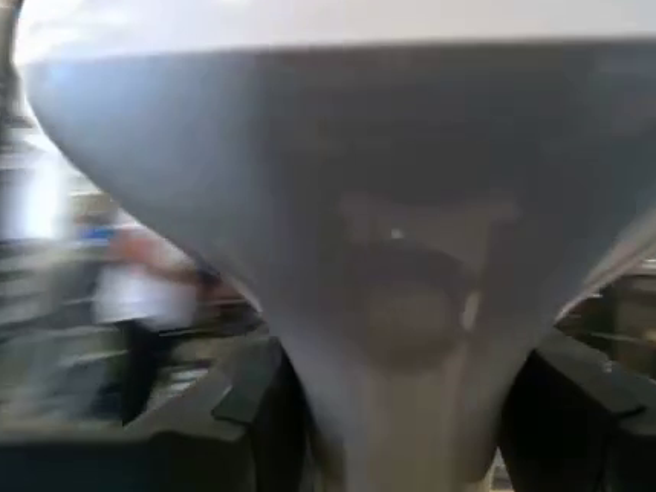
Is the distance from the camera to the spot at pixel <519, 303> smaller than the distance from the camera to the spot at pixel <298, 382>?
yes

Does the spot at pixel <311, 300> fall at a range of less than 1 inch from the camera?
no

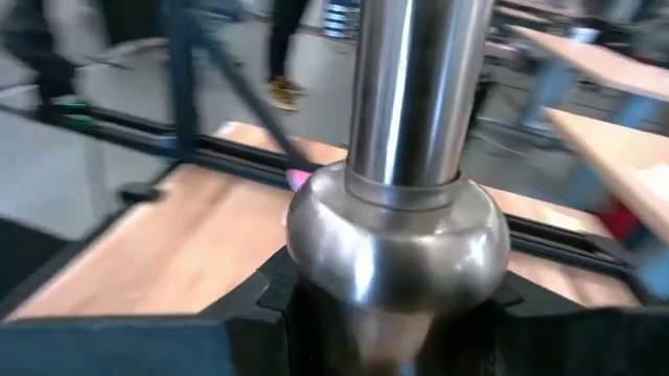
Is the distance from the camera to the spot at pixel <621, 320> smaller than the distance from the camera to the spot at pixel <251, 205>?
yes

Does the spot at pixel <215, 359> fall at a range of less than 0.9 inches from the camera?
no

